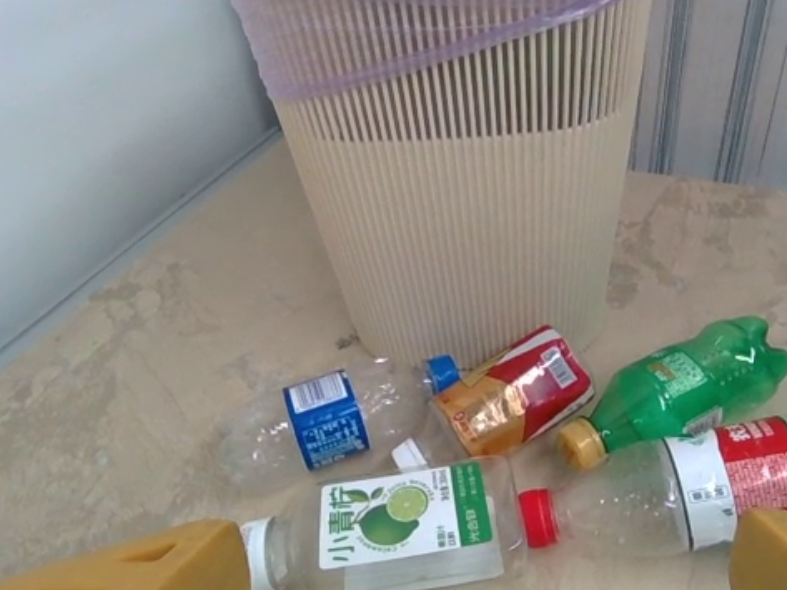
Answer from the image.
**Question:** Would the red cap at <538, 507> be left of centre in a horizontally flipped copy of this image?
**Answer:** yes

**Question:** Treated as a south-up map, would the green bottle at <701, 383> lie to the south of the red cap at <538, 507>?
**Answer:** yes

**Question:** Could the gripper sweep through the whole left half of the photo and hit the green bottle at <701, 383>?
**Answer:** no

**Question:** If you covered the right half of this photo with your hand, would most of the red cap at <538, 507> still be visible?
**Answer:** no

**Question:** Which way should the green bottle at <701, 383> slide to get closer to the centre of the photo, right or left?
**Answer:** left

